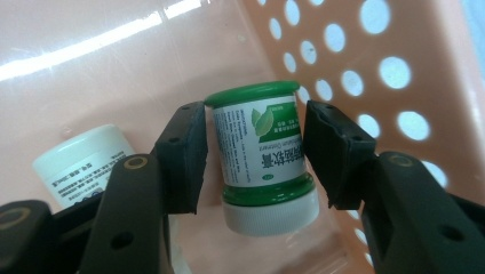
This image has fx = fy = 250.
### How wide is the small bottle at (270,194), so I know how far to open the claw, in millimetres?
31 mm.

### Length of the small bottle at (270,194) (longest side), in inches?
2 in.

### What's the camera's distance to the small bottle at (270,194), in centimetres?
9 cm.

